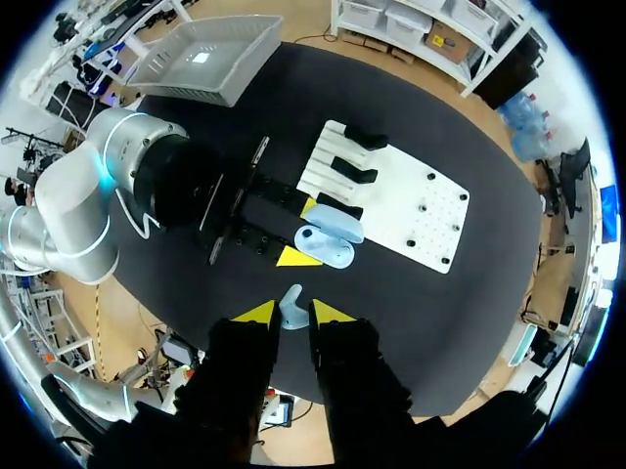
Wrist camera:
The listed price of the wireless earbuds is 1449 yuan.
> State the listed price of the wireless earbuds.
1449 yuan
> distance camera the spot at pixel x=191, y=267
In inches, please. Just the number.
12.9
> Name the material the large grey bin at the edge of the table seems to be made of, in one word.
Plastic
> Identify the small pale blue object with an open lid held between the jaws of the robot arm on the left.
It is an open earbud charging case.
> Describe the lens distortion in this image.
Strong fisheye distortion
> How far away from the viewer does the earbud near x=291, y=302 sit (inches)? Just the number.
4.3
